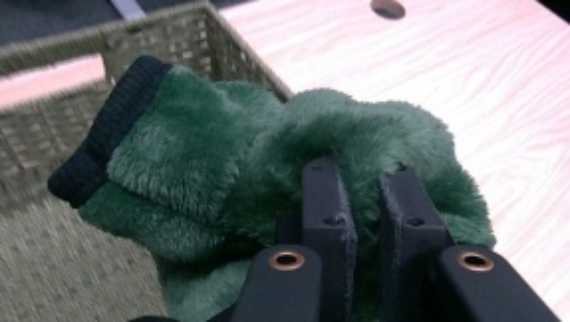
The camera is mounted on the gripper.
**Question:** Compute the depth of point (66, 104) in camera coordinates. Measure in meters. Digits only.
**Answer:** 0.346

**Question:** Quick one: depth of point (8, 265) (meters)? Digits only.
**Answer:** 0.324

**Question:** whats closer to the camera point (44, 2) or point (370, 16)
**Answer:** point (370, 16)

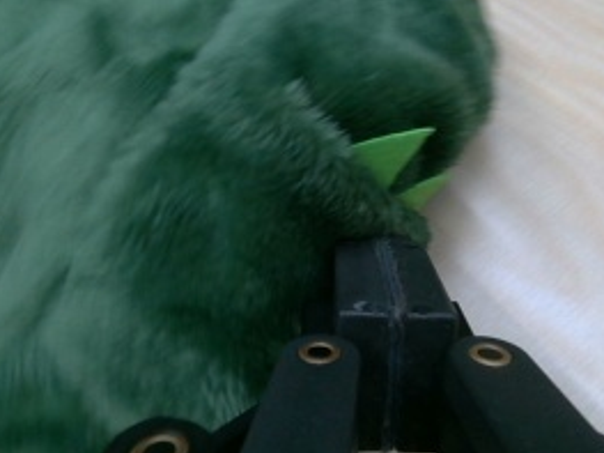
**Question:** Compute the depth of point (453, 37) in camera coordinates. Measure in meters. Digits only.
**Answer:** 0.103

**Question:** Quick one: depth of point (258, 318) (meters)? Digits only.
**Answer:** 0.089

**Question:** whats closer to the camera point (501, 205) or point (56, 341)
**Answer:** point (56, 341)

